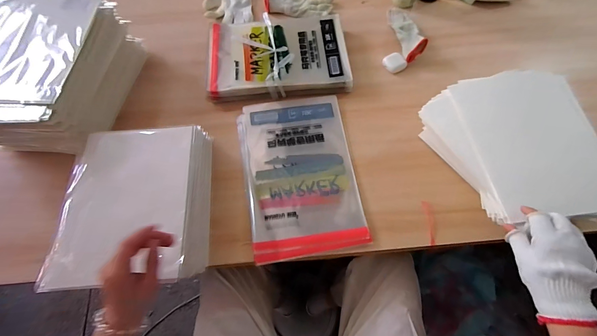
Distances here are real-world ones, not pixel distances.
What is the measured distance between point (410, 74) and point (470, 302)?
0.67m

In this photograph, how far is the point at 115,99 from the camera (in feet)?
2.08

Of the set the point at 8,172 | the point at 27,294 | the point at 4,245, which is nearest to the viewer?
the point at 4,245

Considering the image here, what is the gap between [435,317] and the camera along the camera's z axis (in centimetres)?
80.2

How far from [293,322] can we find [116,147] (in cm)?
77.0

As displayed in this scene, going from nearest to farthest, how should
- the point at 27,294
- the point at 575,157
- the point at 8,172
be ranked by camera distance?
the point at 575,157
the point at 8,172
the point at 27,294

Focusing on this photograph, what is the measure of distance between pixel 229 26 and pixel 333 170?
0.46 meters

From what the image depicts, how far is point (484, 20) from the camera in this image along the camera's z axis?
0.78 m

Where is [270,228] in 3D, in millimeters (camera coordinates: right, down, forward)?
(-51, 112, 528)

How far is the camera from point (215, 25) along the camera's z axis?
717mm

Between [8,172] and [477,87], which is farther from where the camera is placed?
[8,172]

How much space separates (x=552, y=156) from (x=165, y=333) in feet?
4.57

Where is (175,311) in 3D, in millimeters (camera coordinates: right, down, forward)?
(-521, 611, 1206)

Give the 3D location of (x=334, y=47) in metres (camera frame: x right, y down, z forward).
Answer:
(0.086, -0.288, 0.680)

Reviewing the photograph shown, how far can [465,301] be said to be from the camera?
81.5cm

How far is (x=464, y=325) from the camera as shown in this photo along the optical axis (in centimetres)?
80.7

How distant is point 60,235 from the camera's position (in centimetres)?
45.7

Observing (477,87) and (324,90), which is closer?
(477,87)

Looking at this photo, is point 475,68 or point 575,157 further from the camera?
point 475,68

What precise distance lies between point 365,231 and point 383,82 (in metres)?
0.36

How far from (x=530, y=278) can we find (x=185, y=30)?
1.22 metres

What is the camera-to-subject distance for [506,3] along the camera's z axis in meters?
0.78

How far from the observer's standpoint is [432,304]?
81.5 cm
